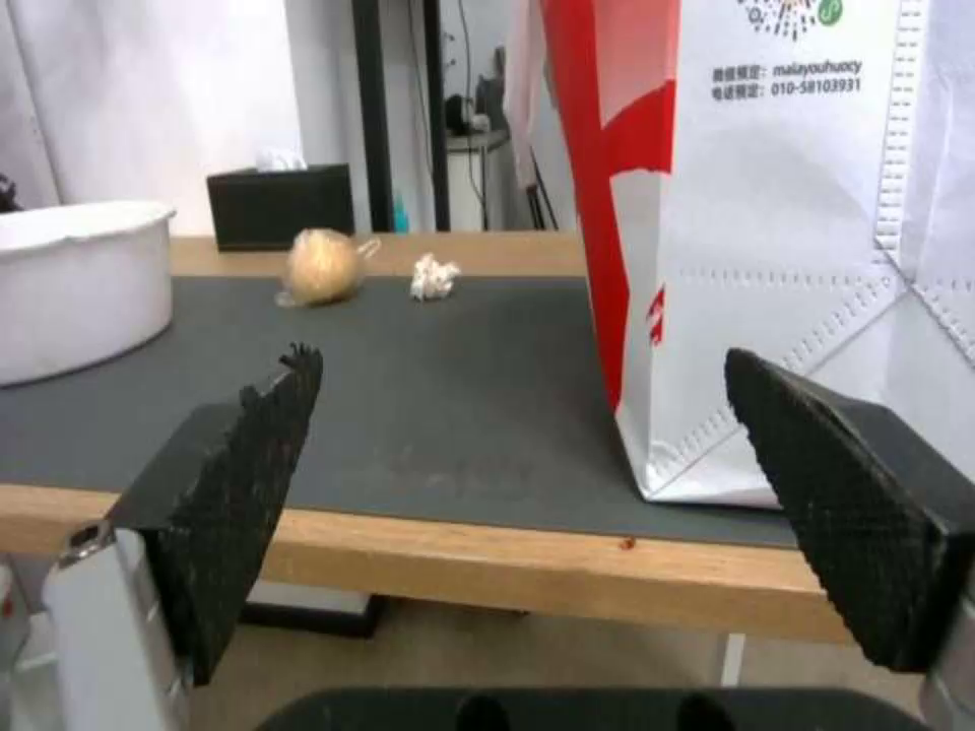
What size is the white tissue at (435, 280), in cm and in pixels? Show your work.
Real size: about 4.7 cm
Edge pixels: (413, 272), (452, 287)
Apparent size = sqrt((452 - 413)^2 + (287 - 272)^2) = 42 px
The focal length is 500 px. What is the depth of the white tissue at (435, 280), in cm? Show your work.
Distance = focal length * real size / apparent size = 500 * 4.7 / 42 = 56.0 cm
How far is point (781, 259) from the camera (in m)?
0.22
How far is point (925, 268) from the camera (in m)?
0.20
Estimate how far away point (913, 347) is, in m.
0.21
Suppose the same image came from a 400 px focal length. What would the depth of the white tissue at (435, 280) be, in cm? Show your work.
Distance = focal length * real size / apparent size = 400 * 4.7 / 42 = 44.8 cm
